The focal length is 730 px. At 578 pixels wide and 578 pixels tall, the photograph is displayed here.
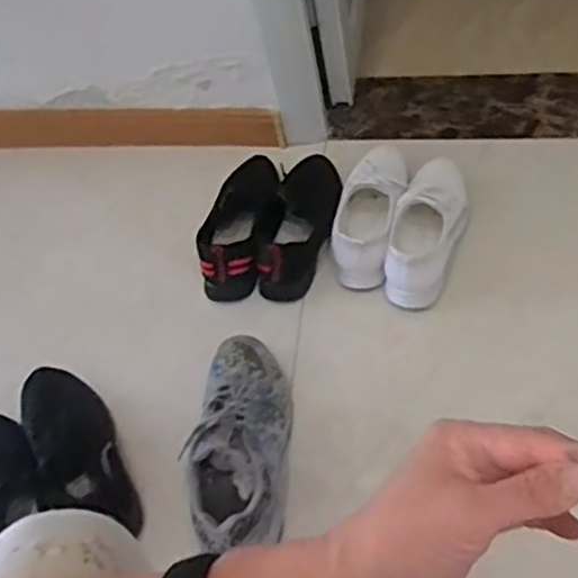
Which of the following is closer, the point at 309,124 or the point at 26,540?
the point at 26,540

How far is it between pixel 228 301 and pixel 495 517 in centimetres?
78.0

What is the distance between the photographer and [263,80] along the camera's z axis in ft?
3.719

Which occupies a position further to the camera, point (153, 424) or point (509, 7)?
point (509, 7)

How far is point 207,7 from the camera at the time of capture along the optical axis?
1.039m

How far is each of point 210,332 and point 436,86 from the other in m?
0.620

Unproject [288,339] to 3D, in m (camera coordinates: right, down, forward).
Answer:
(0.002, 0.066, 1.020)

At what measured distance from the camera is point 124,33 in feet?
3.595

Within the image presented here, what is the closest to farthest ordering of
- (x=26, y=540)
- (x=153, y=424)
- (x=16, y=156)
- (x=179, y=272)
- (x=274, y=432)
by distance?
(x=26, y=540) → (x=274, y=432) → (x=153, y=424) → (x=179, y=272) → (x=16, y=156)

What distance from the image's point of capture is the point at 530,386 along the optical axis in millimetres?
905

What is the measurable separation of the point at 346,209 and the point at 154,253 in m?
0.292

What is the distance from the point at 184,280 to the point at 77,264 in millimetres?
177

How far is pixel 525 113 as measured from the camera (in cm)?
118.6

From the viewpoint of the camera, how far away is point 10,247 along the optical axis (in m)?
1.184

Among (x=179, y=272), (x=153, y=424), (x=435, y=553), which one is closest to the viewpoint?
(x=435, y=553)

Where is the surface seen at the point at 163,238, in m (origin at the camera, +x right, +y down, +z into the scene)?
(-0.185, -0.078, 1.127)

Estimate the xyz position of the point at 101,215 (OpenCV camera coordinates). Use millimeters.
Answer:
(-286, -118, 1171)

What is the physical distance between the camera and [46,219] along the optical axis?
3.920 feet

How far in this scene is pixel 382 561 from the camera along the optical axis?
1.051 ft

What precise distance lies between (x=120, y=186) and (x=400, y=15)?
664 mm

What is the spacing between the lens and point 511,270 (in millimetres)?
1015

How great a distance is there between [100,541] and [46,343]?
2.270ft

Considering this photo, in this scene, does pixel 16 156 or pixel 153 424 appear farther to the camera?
pixel 16 156
